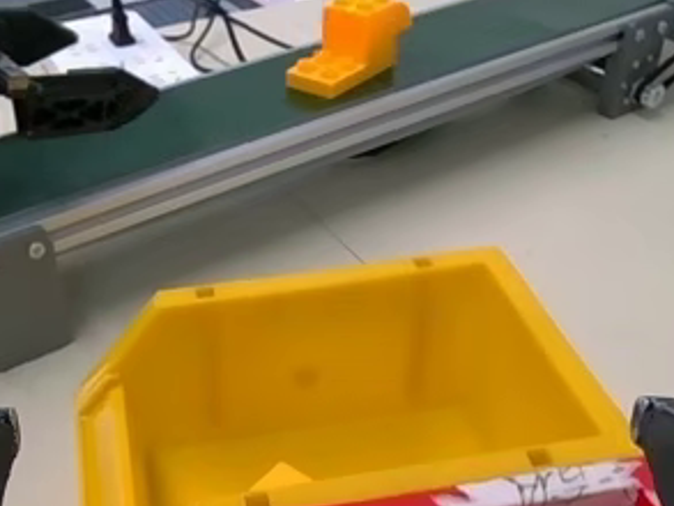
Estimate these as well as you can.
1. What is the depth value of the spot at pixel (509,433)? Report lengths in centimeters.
Somewhere near 36.4 cm.
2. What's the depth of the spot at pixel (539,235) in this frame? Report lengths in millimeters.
It's 549 mm away.
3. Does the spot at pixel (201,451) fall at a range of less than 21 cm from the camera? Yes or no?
no
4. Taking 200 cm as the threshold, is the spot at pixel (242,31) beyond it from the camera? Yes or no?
no
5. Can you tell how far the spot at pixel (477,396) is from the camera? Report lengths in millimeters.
That's 391 mm.
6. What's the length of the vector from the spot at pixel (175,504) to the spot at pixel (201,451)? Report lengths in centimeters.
Best guess: 3.1 cm.
